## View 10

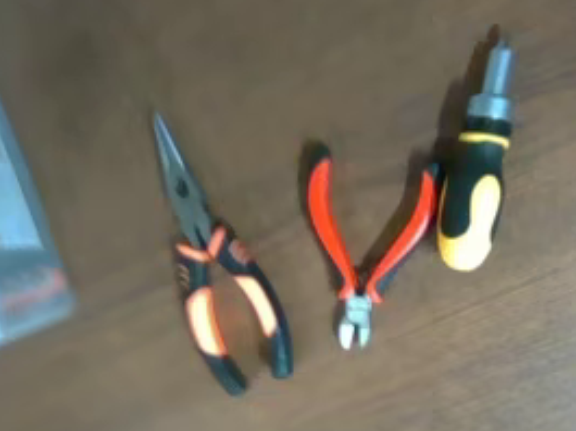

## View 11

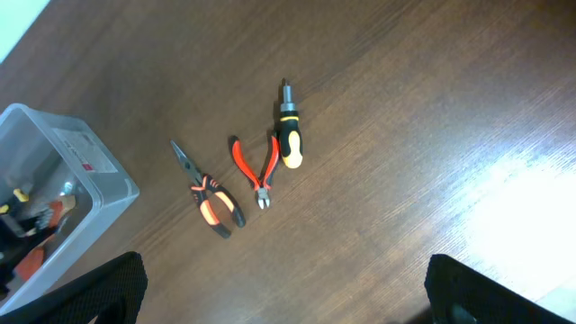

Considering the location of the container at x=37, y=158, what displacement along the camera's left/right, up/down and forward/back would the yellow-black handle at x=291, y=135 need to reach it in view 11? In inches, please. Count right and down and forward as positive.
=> (-16.1, 1.2, 3.3)
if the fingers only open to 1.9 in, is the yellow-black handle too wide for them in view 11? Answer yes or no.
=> no
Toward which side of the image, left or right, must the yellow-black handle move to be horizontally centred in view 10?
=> left
